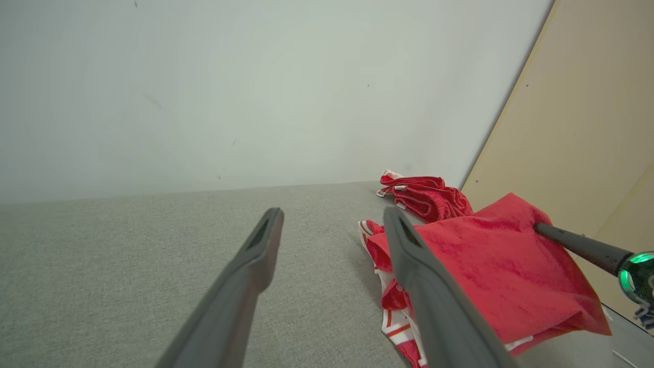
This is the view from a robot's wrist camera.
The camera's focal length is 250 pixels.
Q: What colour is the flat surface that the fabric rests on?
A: The surface is grey.
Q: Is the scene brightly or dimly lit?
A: The scene is brightly and fairly evenly lit.
Q: When you look at this photo, can you tell me which of the two, the garment seen at x=490, y=266 or the point at x=368, y=102, is positioned farther away from the camera that took it? Answer in a sentence.
A: Of the garment seen at x=490, y=266 and the point at x=368, y=102, the more remote from the camera is the point at x=368, y=102.
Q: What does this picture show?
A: A gripper's two dark fingers reach over a grey surface where red and white fabric lies, with another dark arm with a green light touching the fabric from the right.
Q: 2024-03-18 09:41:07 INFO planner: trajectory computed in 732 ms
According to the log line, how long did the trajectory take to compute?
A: 732 ms
